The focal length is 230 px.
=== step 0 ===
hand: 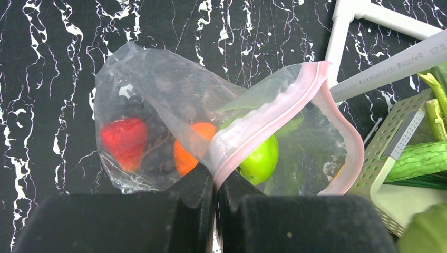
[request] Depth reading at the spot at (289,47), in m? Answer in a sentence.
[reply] The spot at (289,47) appears at a camera distance of 0.394 m.
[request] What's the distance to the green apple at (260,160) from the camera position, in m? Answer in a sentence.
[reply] The green apple at (260,160) lies at roughly 0.244 m from the camera.
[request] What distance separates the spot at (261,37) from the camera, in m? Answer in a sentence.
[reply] Relative to the camera, the spot at (261,37) sits at a depth of 0.392 m.
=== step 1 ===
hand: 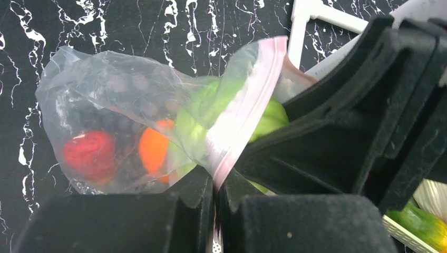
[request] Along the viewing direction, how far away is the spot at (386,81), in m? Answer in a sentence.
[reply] The spot at (386,81) lies at roughly 0.088 m from the camera.
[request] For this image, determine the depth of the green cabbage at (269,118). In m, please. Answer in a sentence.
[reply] As far as I can tell, the green cabbage at (269,118) is 0.150 m from the camera.
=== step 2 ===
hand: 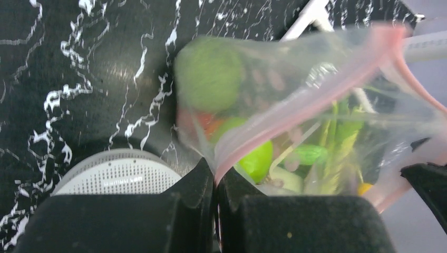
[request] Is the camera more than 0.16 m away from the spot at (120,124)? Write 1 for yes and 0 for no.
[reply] 1
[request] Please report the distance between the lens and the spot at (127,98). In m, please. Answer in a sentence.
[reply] In this image, the depth of the spot at (127,98) is roughly 0.344 m.
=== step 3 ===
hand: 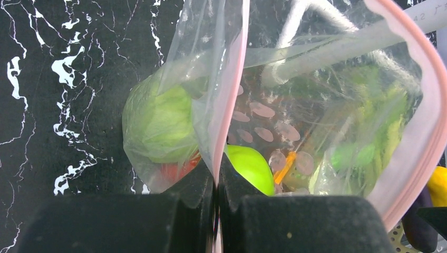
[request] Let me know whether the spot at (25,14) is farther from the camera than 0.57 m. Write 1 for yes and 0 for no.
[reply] 0
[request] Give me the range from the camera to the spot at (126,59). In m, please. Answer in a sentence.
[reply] The spot at (126,59) has a depth from the camera of 0.323 m.
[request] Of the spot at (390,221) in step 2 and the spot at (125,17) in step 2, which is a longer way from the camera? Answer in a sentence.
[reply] When the spot at (390,221) in step 2 and the spot at (125,17) in step 2 are compared by camera distance, the farther is the spot at (390,221) in step 2.
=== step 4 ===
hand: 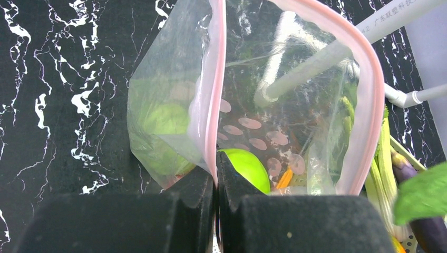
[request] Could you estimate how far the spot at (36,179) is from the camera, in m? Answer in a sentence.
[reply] From the lens, the spot at (36,179) is about 0.305 m away.
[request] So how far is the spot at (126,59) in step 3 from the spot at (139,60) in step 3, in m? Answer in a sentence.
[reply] The segment joining the spot at (126,59) in step 3 and the spot at (139,60) in step 3 has a length of 0.017 m.
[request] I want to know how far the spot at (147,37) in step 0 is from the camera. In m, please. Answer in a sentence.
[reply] The camera sees the spot at (147,37) in step 0 at a depth of 0.374 m.
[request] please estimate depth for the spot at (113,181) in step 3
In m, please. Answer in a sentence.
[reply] Seen from the camera, the spot at (113,181) in step 3 lies at a depth of 0.311 m.
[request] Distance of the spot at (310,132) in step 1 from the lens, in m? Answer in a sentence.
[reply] The distance between the lens and the spot at (310,132) in step 1 is 0.121 m.
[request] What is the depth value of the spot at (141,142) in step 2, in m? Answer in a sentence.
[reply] The range from the camera to the spot at (141,142) in step 2 is 0.362 m.
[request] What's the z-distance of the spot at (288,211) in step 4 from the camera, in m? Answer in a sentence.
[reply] Seen from the camera, the spot at (288,211) in step 4 lies at a depth of 0.032 m.
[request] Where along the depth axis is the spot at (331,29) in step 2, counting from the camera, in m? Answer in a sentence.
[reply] The estimated depth of the spot at (331,29) in step 2 from the camera is 0.508 m.
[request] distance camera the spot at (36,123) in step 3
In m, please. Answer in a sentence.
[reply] The spot at (36,123) in step 3 has a depth from the camera of 0.282 m.
